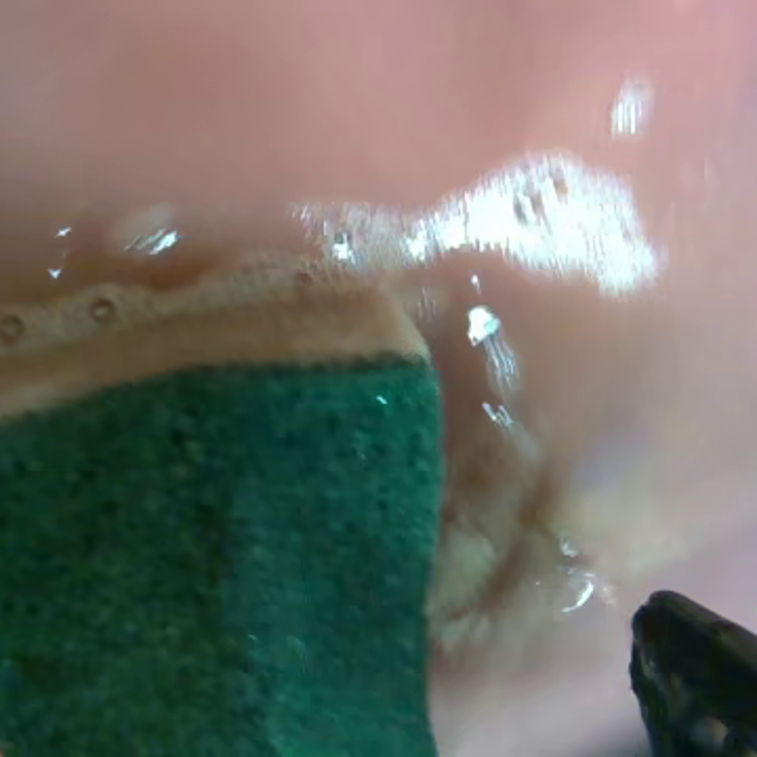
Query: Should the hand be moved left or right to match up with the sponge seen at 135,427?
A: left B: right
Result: A
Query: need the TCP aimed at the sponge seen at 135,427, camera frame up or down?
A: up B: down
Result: A
